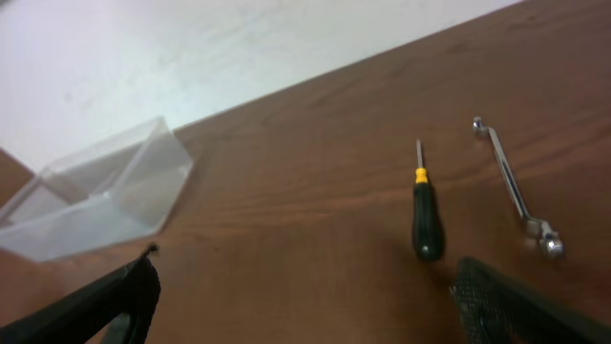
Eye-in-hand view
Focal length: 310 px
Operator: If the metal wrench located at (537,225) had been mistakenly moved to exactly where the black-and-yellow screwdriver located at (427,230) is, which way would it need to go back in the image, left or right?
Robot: right
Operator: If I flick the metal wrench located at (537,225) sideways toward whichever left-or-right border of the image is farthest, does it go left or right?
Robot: left
